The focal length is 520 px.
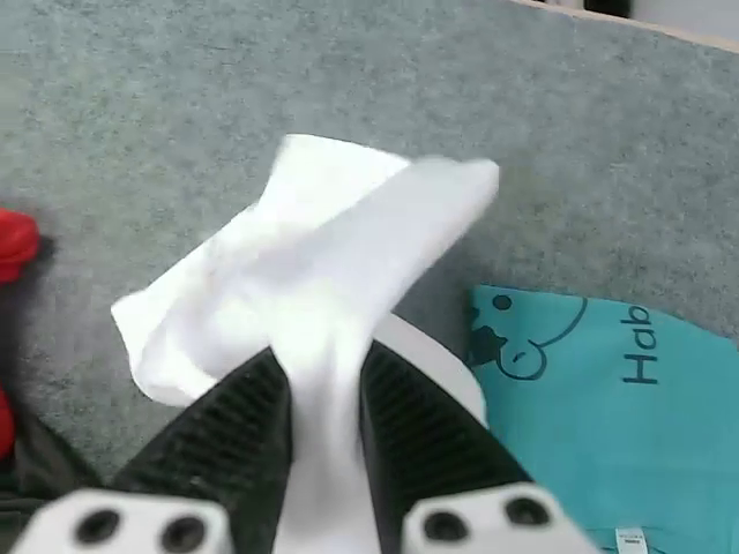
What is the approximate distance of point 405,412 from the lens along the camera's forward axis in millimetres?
106

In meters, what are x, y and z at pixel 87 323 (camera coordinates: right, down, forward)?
(-0.160, 0.031, 0.306)

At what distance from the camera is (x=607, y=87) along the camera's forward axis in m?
0.354

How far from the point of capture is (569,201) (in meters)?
0.339

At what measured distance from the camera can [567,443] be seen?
0.285 m

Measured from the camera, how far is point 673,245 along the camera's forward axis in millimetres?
338

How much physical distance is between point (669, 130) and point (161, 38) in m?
0.339

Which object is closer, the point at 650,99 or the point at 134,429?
the point at 134,429

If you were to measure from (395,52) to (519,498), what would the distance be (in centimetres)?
32.3

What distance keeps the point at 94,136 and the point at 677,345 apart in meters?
0.368

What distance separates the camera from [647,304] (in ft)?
1.082

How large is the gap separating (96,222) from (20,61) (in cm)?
11.7

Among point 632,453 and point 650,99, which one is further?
point 650,99

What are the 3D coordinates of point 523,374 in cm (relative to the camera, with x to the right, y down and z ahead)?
(8.9, 5.8, 29.3)

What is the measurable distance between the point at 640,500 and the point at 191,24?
38.8cm

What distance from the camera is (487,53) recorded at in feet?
1.154

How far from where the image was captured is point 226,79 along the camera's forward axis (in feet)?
1.105

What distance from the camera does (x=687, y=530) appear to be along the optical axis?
279 mm

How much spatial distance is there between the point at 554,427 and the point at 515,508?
9.05 inches

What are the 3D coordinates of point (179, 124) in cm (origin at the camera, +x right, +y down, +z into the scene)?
(-11.5, -9.2, 33.0)
